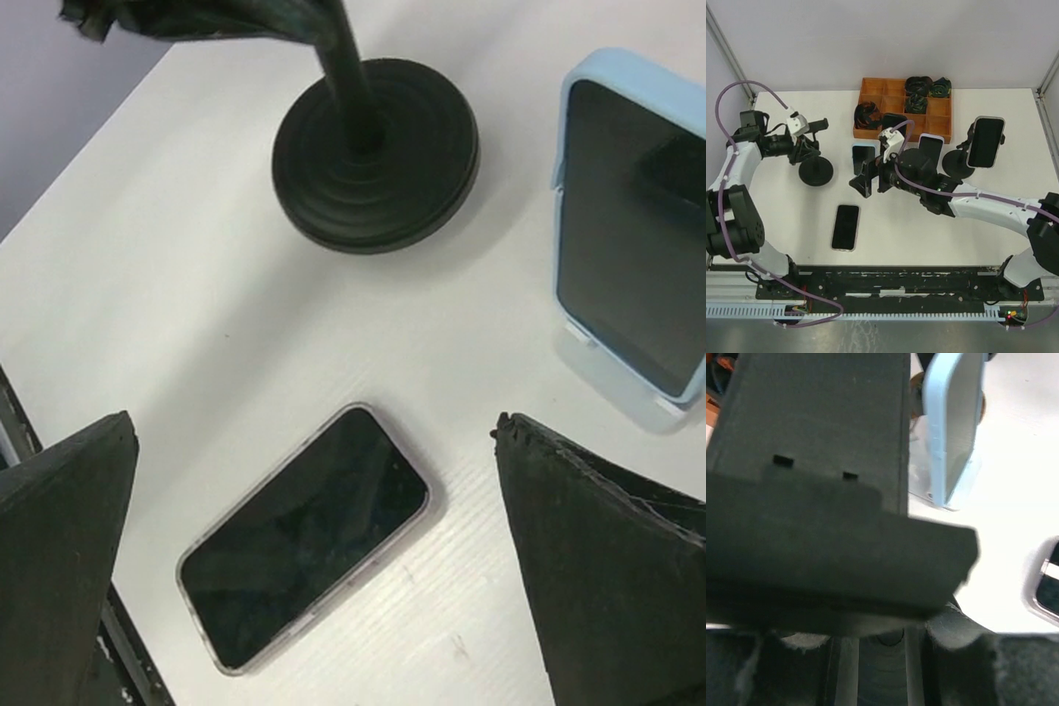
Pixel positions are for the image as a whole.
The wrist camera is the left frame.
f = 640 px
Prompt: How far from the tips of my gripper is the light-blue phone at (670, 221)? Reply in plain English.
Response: The Euclidean distance from the gripper fingertips to the light-blue phone at (670, 221) is 12.7cm.

